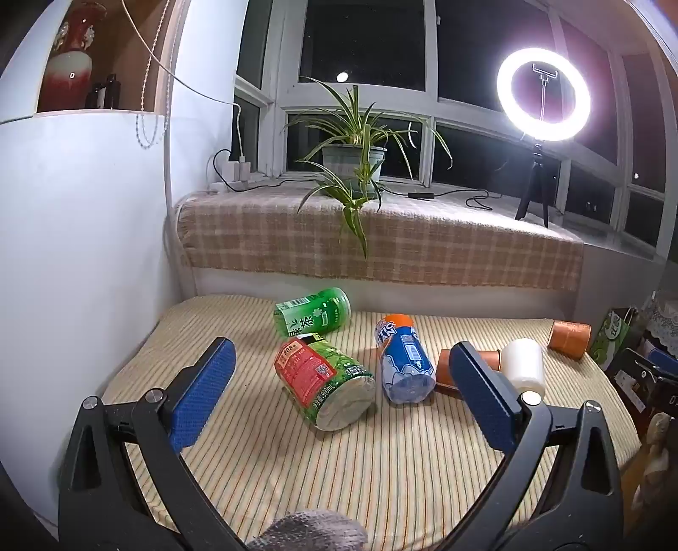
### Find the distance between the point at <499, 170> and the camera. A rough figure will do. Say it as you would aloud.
one thousand ninety-seven millimetres

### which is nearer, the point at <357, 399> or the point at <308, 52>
the point at <357, 399>

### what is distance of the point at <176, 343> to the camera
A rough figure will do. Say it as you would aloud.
three hundred sixty-two millimetres

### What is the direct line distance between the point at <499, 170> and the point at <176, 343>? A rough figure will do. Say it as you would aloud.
one thousand four hundred sixty-eight millimetres

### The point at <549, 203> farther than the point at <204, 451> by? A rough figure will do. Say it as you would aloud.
nine hundred twenty-five millimetres

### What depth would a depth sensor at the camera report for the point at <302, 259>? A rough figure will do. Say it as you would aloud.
four hundred eighty-four millimetres

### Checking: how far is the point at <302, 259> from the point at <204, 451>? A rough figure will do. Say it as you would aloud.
three hundred sixty-three millimetres

